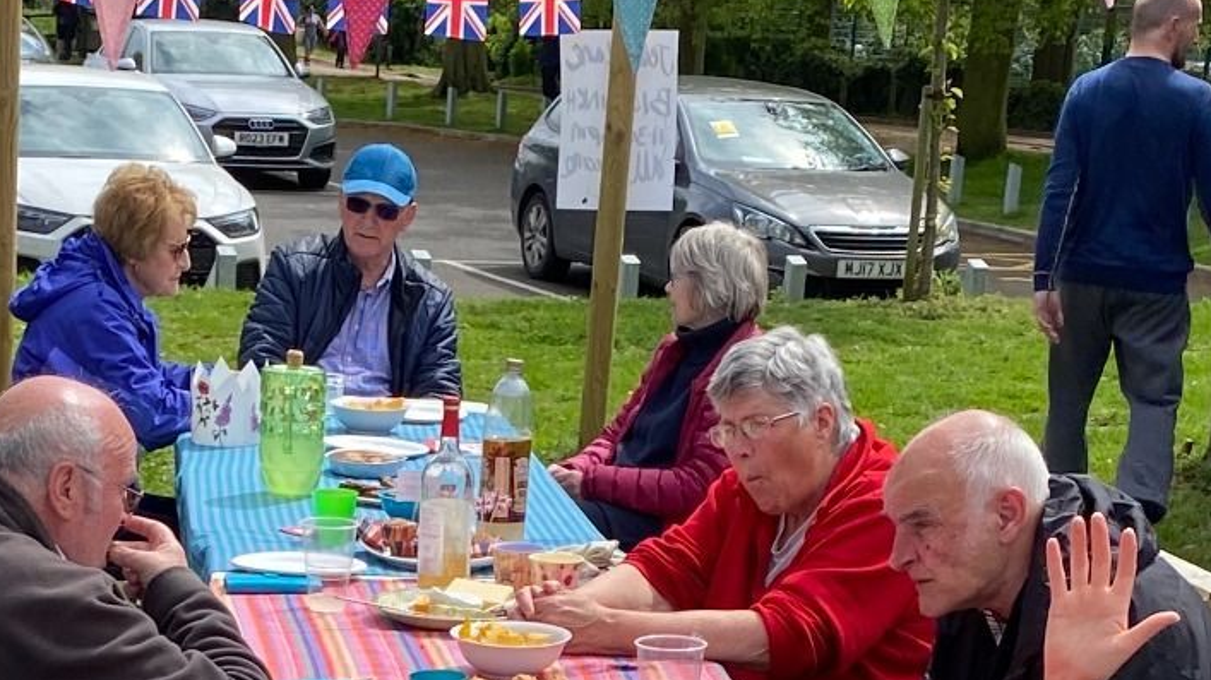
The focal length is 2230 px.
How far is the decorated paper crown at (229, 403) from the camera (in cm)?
596.5
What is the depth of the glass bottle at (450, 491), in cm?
450.4
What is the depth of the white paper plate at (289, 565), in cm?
456.8
